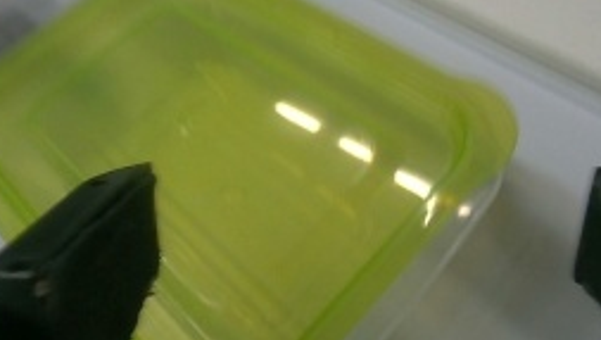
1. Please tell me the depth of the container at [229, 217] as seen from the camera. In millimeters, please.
187 millimeters.
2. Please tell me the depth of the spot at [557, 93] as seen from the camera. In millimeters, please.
186 millimeters.
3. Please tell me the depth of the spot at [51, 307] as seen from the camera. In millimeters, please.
62 millimeters.
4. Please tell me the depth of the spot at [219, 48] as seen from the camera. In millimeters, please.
233 millimeters.
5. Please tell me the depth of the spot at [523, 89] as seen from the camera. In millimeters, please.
190 millimeters.
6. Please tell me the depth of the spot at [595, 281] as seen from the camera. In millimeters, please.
83 millimeters.
